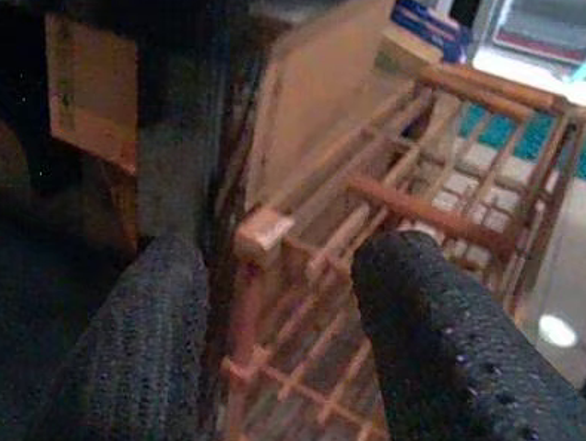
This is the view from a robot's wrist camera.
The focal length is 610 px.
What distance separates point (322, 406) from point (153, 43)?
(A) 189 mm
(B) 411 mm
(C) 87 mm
B
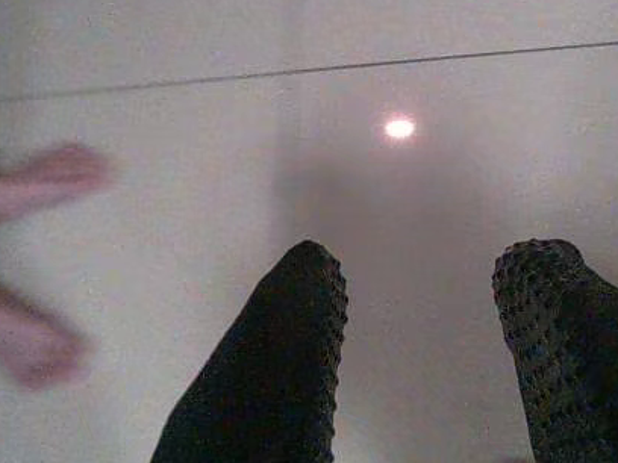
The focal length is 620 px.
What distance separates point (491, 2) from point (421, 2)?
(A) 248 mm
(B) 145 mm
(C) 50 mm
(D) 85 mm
D
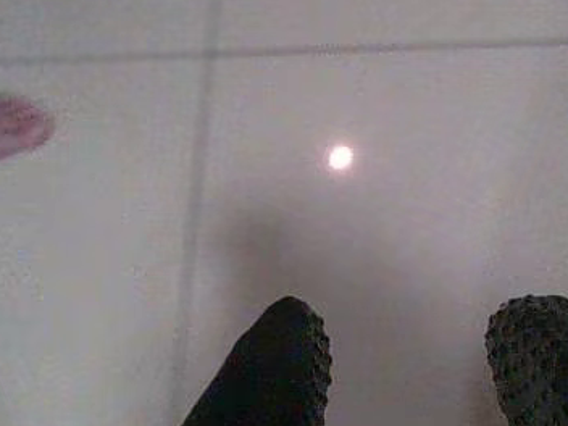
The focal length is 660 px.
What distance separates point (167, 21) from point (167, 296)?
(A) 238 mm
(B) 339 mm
B
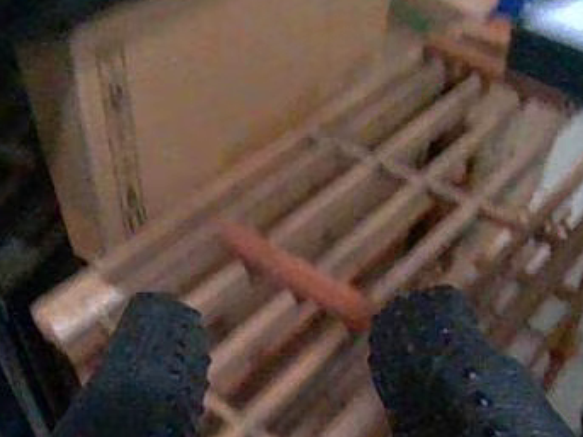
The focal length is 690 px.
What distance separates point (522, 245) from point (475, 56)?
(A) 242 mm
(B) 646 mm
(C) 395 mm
A
